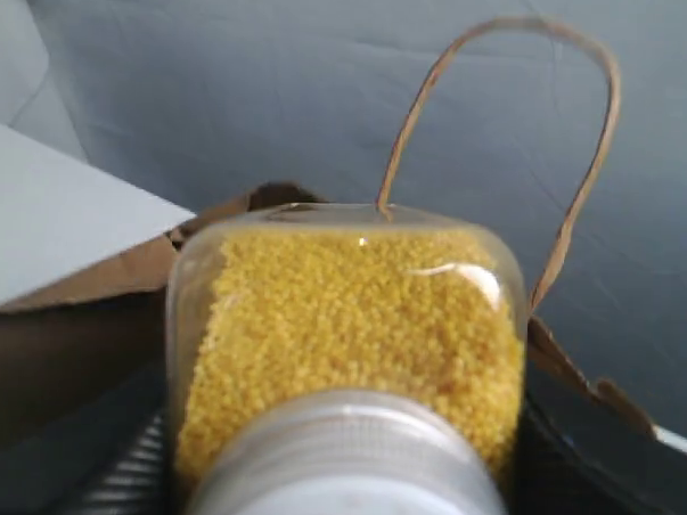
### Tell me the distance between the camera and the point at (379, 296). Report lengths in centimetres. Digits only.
9

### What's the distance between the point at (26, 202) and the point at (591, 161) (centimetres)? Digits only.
63

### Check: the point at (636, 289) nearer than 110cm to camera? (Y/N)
Y

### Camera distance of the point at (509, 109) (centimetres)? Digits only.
63

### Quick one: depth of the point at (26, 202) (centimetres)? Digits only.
63

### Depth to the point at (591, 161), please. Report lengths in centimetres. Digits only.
63

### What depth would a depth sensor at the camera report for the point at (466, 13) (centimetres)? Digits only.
59

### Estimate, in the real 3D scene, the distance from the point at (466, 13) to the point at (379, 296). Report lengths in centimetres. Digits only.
58

